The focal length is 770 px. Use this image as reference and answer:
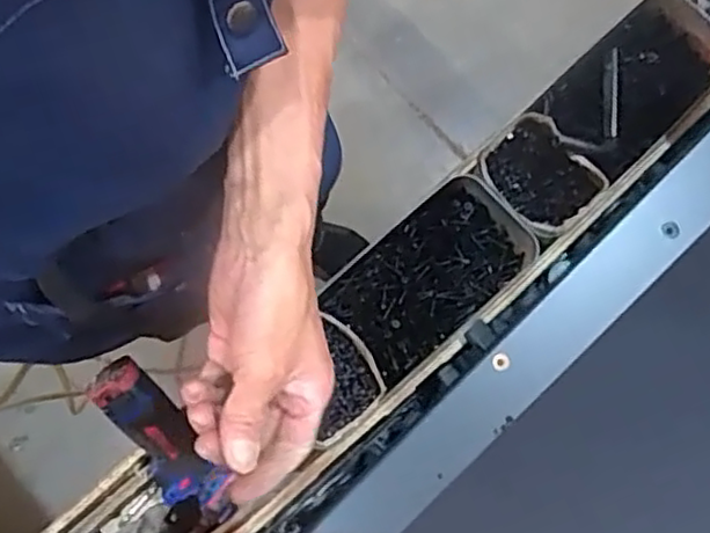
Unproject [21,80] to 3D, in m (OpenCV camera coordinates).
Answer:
(-0.122, -0.068, 0.285)

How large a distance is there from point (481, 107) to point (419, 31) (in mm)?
196

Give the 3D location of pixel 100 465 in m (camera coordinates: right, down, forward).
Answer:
(-0.466, 0.364, 1.419)

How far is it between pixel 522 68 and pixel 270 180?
3.783 ft

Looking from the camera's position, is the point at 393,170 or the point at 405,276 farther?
the point at 393,170

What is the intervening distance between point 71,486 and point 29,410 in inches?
6.10

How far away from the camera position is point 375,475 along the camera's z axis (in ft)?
1.615

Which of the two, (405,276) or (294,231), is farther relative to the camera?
(405,276)

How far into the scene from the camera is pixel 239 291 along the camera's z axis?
0.438m

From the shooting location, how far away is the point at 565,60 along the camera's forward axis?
147.5cm

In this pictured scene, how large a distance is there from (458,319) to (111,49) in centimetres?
56.8

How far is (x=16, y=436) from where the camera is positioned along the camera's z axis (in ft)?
4.563

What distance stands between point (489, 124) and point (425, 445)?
41.28 inches

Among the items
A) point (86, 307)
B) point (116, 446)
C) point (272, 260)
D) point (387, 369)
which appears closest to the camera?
point (272, 260)

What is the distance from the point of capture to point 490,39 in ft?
4.924

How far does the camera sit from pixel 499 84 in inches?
57.55

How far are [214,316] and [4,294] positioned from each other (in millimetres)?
129

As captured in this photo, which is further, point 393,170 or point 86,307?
point 393,170

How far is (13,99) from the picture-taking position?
0.289m

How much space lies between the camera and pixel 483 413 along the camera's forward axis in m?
0.501

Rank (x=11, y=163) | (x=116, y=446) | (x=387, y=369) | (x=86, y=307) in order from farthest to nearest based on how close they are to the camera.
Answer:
1. (x=116, y=446)
2. (x=387, y=369)
3. (x=86, y=307)
4. (x=11, y=163)

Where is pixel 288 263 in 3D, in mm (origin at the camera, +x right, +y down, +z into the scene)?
(-37, -2, 428)

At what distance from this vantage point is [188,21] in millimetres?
327
